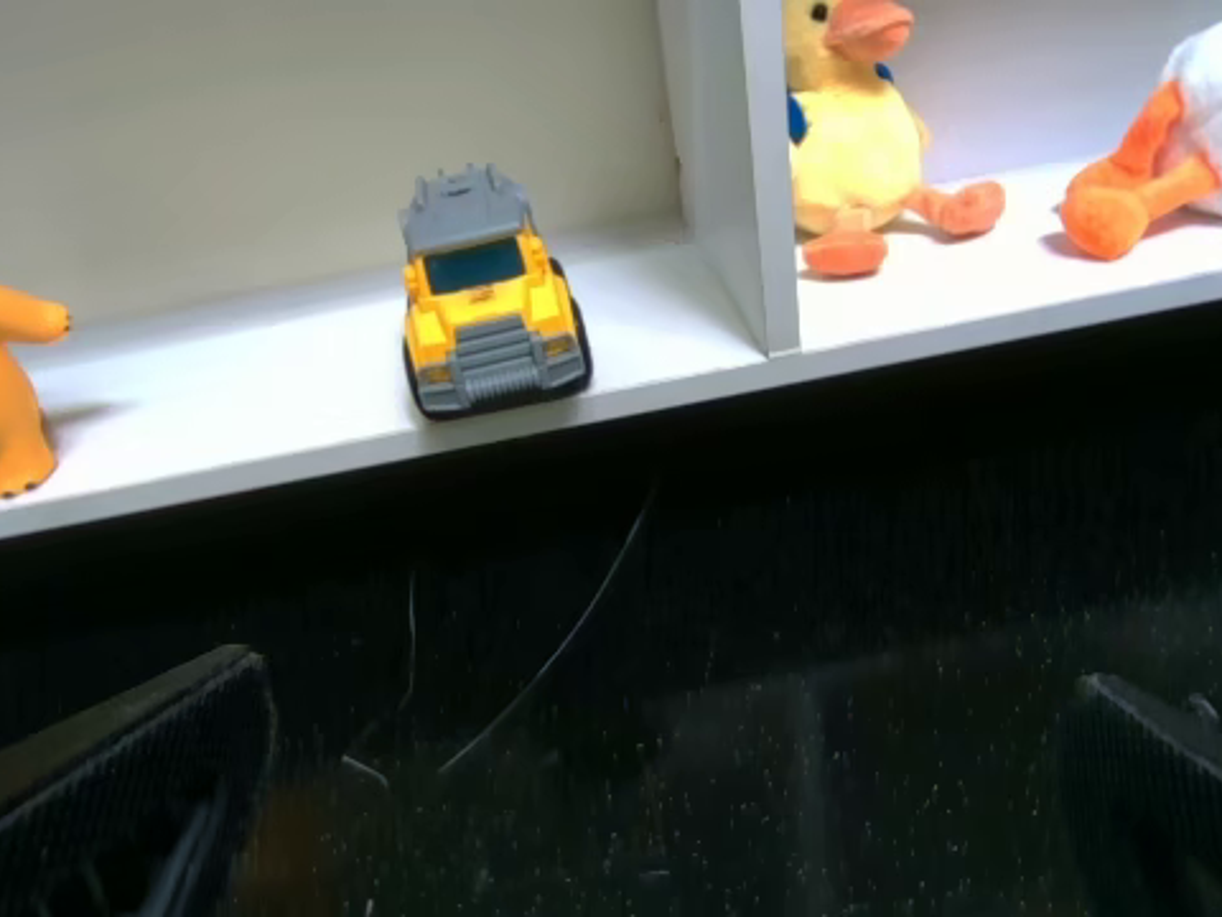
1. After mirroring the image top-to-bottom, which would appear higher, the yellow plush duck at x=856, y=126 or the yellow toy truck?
The yellow toy truck
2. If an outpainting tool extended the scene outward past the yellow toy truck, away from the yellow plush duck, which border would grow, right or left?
Left
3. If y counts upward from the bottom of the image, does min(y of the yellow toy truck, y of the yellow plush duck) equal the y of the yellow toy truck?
Yes
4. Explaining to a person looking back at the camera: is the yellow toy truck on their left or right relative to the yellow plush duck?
Right
